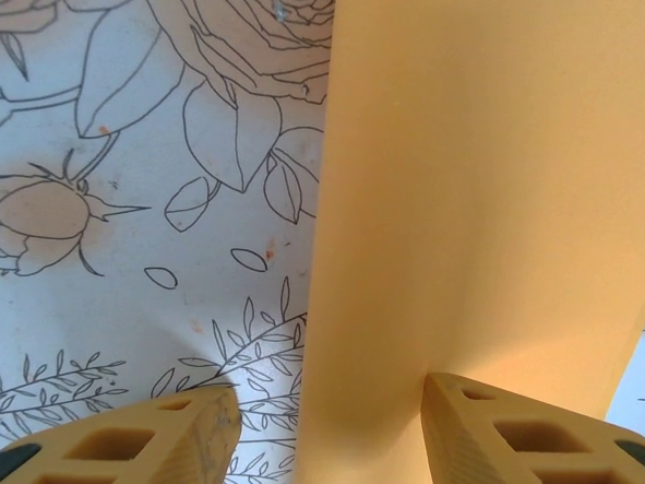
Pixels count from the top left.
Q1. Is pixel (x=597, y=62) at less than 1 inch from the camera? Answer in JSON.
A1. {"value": false}

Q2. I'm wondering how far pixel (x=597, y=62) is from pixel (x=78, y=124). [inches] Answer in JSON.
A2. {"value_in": 3.4}

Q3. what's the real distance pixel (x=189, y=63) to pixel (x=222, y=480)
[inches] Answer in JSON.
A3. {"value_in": 3.3}

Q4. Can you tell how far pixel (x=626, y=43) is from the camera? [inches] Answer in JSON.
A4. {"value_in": 3.0}

